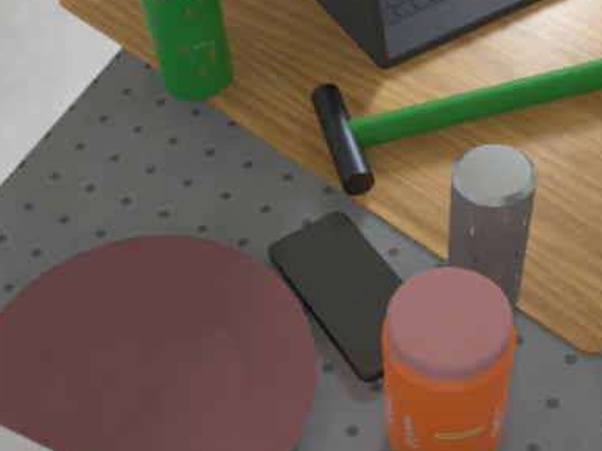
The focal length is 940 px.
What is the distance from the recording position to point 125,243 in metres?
0.740

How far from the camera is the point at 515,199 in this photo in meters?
0.580

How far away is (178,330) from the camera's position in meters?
0.700

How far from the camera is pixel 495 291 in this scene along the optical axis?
528mm

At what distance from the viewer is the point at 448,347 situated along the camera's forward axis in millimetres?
508

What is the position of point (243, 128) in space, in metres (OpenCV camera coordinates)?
(-0.051, -0.085, 0.837)

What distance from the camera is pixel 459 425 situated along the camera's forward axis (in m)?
0.543

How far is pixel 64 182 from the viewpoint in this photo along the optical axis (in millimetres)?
816

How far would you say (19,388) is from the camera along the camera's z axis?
67.5 cm

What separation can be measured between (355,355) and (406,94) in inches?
10.93

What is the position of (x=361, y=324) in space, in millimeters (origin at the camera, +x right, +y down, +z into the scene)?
(44, 73, 682)

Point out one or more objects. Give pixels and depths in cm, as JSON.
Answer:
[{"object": "phone", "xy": [341, 286], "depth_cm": 70.5}, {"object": "can", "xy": [492, 215], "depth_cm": 58.6}]
